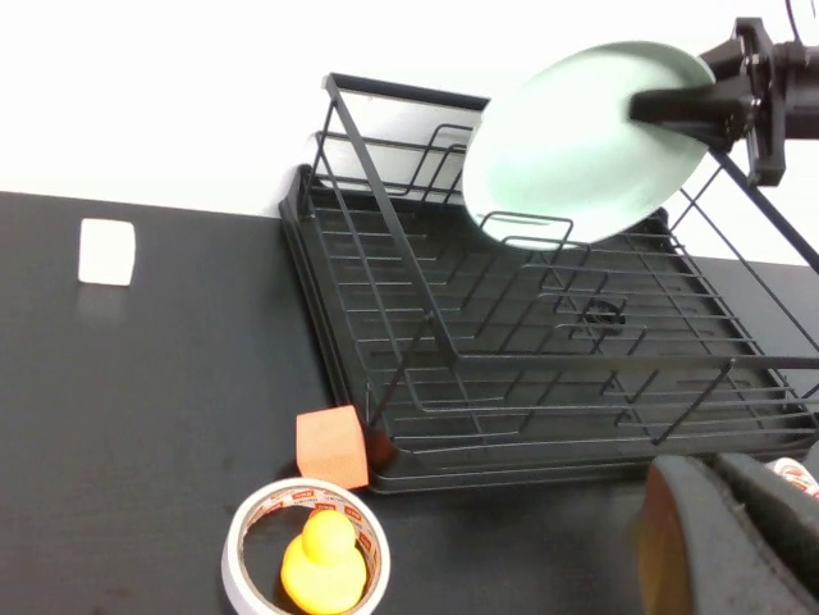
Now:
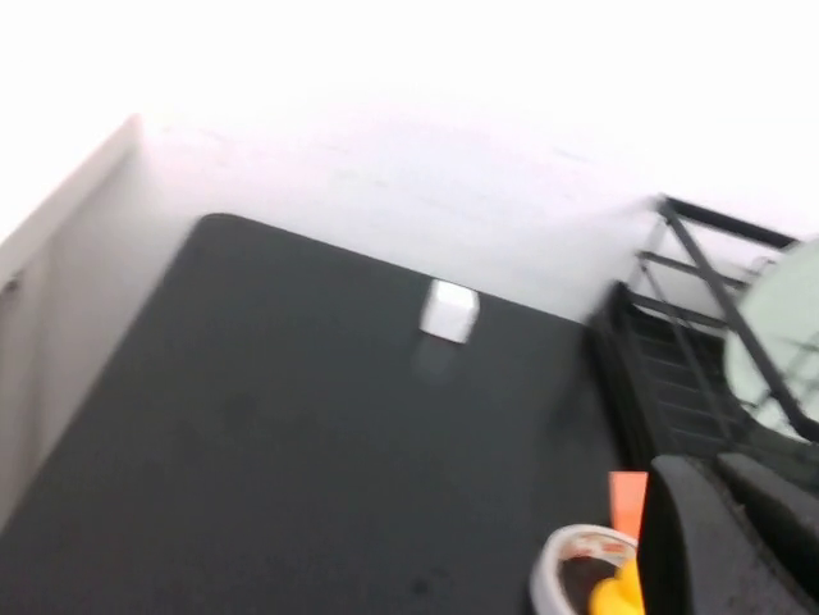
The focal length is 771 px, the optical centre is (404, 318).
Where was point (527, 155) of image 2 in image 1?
[161, 43]
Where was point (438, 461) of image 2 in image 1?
[109, 452]
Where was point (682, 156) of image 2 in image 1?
[335, 25]
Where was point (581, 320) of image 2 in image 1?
[271, 209]
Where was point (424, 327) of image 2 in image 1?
[83, 277]
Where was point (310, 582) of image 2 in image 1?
out of view
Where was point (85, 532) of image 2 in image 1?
out of view
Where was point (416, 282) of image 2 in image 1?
[71, 214]
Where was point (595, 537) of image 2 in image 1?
[284, 492]
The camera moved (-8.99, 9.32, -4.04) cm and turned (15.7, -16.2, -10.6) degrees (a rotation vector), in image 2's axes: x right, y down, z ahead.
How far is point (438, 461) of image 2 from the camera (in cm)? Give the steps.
Same point in image 1: (109, 452)
Lens distortion: small
With the camera's turn undone = (109, 452) rotated by (-15.7, 16.2, 10.6) degrees = (288, 629)
Shift in y = 629 - 461 = 168 px
Pixels from centre = 629 - 318 = 311 px
Depth = (focal length * move down - pixels from centre * move ahead) / shift = (771 * 9.32 - 311 * (-4.04)) / 168 = (7185.72 - (-1256.44)) / 168 = 8442.16 / 168 = 50.3 cm
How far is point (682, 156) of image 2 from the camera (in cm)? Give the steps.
Same point in image 1: (335, 25)
Lens distortion: small
With the camera's turn undone = (335, 25) rotated by (-15.7, 16.2, 10.6) degrees = (587, 258)
Shift in y = 258 - 156 = 102 px
Pixels from centre = 258 - 318 = -60 px
Depth = (focal length * move down - pixels from centre * move ahead) / shift = (771 * 9.32 - (-60) * (-4.04)) / 102 = (7185.72 - 242.4) / 102 = 6943.32 / 102 = 68.1 cm
